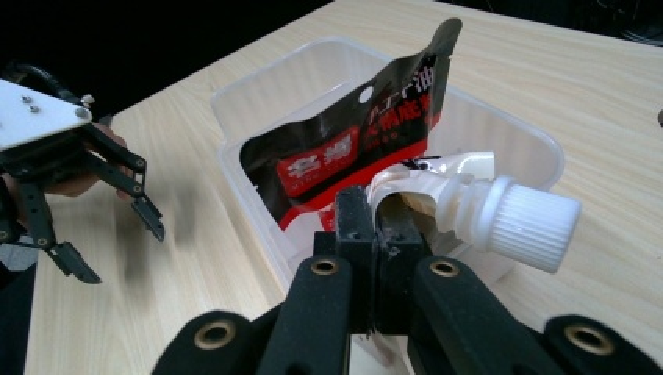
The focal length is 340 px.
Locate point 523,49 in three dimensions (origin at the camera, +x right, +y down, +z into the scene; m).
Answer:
(0.210, -0.152, 0.367)

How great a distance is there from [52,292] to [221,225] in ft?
0.54

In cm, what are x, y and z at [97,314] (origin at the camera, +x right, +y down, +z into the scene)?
(-19.2, 10.4, 27.7)

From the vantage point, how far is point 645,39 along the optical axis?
120.5 centimetres

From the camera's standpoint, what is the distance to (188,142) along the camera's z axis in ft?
1.37

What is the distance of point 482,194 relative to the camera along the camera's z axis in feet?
0.29

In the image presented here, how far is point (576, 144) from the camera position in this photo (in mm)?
265

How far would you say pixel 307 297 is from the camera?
62mm

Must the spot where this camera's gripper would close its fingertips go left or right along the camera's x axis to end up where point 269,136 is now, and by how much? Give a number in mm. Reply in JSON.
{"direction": "left", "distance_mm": 32}

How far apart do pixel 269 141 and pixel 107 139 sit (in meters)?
0.21

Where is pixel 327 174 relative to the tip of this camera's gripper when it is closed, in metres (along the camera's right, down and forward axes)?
(-0.010, -0.016, 0.059)

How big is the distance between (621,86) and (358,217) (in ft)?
1.10

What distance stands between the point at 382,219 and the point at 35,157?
27.8 cm

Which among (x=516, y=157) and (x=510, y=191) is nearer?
(x=510, y=191)

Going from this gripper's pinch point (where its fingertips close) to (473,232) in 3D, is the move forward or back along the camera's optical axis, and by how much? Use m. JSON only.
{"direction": "back", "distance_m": 0.024}

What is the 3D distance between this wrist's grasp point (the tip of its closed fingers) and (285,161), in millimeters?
49

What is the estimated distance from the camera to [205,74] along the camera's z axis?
546 millimetres

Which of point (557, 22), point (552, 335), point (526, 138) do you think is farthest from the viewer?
point (557, 22)

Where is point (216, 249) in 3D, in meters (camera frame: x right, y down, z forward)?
(-0.098, 0.052, 0.290)

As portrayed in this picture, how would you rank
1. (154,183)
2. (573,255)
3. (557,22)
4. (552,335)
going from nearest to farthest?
1. (552,335)
2. (573,255)
3. (154,183)
4. (557,22)

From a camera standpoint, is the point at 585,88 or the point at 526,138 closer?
the point at 526,138

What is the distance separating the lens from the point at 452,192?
0.09 meters

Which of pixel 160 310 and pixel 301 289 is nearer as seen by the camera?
pixel 301 289

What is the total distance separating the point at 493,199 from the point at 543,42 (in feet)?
1.23

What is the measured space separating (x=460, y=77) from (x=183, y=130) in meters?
0.34

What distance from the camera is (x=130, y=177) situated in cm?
28.0

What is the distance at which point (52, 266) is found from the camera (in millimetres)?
331
